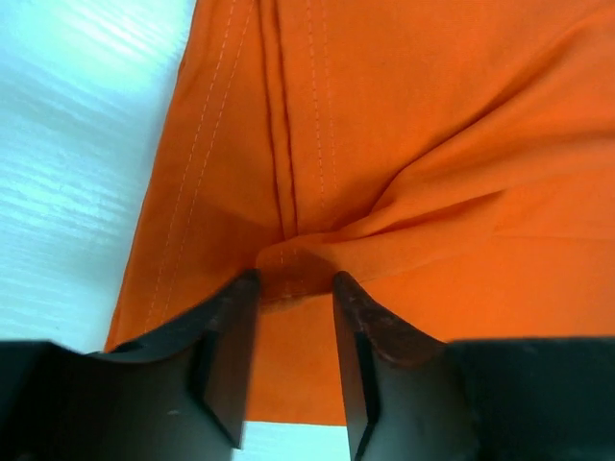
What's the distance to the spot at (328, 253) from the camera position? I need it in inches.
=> 6.1 in
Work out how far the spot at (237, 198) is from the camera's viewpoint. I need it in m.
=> 0.149 m
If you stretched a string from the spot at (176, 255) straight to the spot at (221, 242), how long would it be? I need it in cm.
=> 1.8 cm
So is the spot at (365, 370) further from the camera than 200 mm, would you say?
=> No
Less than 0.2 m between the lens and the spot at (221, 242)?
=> Yes
